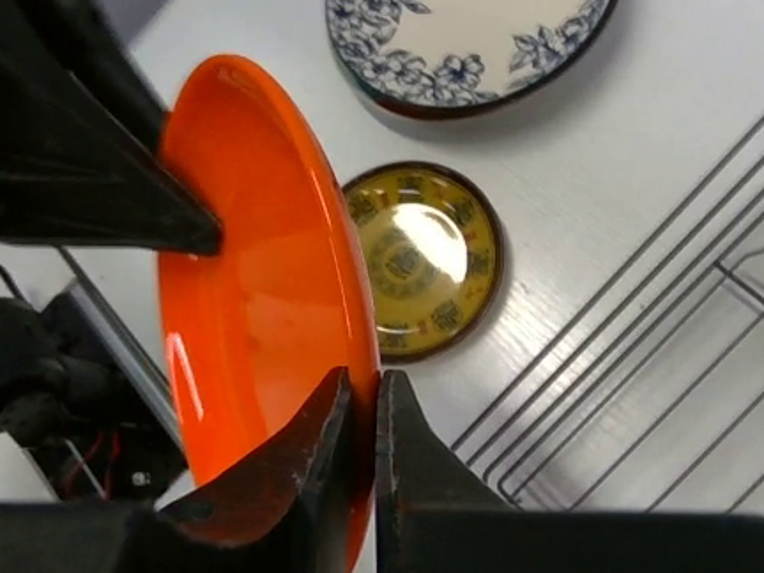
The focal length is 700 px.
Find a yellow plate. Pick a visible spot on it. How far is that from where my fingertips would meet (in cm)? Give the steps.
Where the fingertips would meet: pixel (366, 386), depth ≈ 14.9 cm
Yellow plate: pixel (427, 227), depth ≈ 50.4 cm
Forward = object depth − fingertip depth = 50.4 − 14.9 = 35.5 cm
Right of the fingertips ≈ 3.0 cm
Down from the fingertips ≈ -7.0 cm
Straight-line distance = √(forward² + right² + down²) = √(35.5² + 3.0² + (-7.0)²) = 36.3 cm
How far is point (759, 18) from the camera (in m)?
0.466
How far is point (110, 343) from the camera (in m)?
0.561
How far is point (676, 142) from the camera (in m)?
0.464
